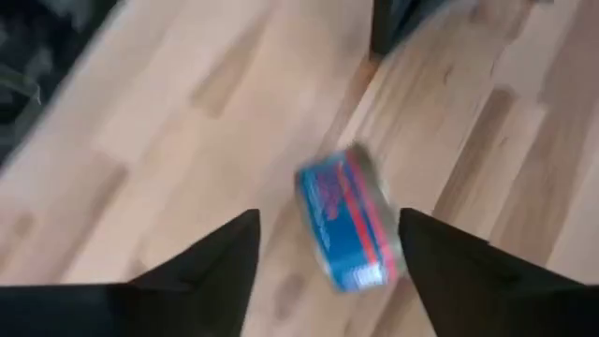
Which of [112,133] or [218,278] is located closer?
[218,278]

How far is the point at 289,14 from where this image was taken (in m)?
0.259

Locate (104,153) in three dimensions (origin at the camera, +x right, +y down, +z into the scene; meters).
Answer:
(-0.164, -0.012, 0.245)

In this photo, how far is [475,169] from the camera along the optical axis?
0.756 ft

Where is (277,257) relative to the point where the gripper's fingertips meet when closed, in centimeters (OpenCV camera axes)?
(-3.1, 4.8, 11.7)

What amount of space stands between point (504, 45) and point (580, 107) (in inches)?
2.95

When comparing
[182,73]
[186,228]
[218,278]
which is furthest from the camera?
[182,73]

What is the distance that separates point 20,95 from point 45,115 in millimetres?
27

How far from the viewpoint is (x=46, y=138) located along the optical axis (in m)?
0.249

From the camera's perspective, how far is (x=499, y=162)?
0.757ft

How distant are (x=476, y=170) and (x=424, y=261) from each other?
176mm

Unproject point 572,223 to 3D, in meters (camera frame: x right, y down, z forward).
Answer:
(0.196, 0.040, 0.221)

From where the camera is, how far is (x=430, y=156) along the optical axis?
234mm

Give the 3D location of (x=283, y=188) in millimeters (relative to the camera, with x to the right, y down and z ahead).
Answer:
(-17, 16, 234)

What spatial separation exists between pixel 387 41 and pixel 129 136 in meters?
0.214

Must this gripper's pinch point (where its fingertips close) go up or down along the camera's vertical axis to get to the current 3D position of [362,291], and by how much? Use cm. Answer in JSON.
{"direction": "down", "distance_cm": 7.1}

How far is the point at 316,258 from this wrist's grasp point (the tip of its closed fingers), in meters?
0.125

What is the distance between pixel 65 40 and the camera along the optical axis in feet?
0.842

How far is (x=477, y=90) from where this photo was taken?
241 millimetres

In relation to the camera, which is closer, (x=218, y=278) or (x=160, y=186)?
(x=218, y=278)

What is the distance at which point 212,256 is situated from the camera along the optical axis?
0.069 metres

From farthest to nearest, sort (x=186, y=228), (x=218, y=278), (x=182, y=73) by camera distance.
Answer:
1. (x=182, y=73)
2. (x=186, y=228)
3. (x=218, y=278)

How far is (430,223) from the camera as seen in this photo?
91mm

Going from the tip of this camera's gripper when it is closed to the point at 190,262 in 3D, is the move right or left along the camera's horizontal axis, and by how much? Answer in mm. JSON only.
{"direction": "left", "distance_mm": 36}

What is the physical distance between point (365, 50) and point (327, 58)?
33 millimetres

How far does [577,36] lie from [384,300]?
26.2cm
